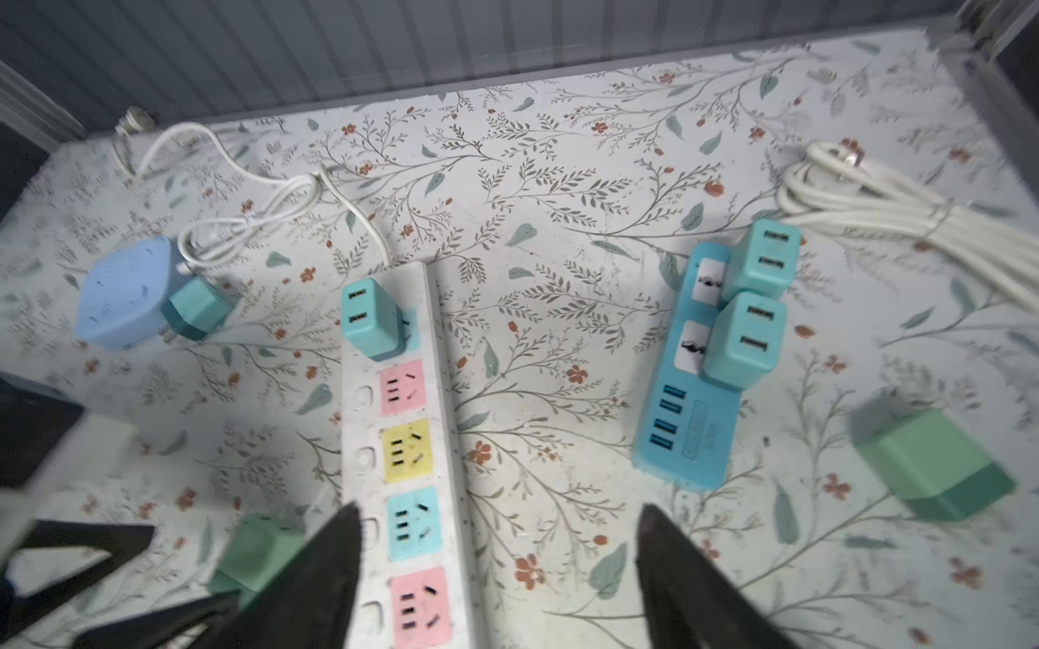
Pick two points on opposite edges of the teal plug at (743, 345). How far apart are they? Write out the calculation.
True size: about 5.0 cm
Edge pixels: (731, 386), (760, 295)
Apparent size = sqrt((760 - 731)^2 + (386 - 295)^2) = 96 px
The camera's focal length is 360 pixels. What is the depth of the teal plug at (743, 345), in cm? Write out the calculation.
Distance = focal length * true size / apparent size = 360 * 5.0 / 96 = 18.8 cm
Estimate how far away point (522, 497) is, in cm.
25.1
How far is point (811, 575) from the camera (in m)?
0.21
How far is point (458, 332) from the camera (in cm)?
31.1
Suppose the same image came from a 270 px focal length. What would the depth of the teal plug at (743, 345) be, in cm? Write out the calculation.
Distance = focal length * true size / apparent size = 270 * 5.0 / 96 = 14.1 cm
